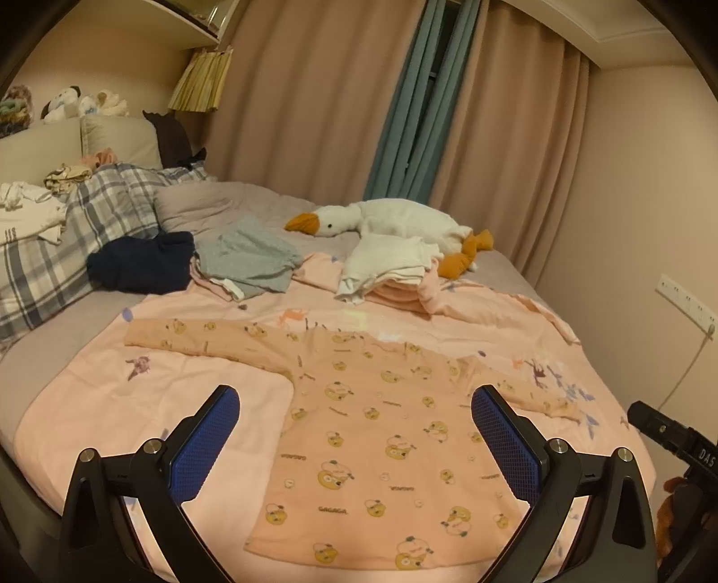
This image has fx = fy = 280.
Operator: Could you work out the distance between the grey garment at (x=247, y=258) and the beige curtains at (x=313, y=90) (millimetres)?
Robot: Approximately 1184 millimetres.
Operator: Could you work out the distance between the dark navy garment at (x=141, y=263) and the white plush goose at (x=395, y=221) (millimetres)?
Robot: Approximately 885 millimetres.
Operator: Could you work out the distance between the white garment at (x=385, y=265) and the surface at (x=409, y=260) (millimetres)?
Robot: Approximately 70 millimetres.
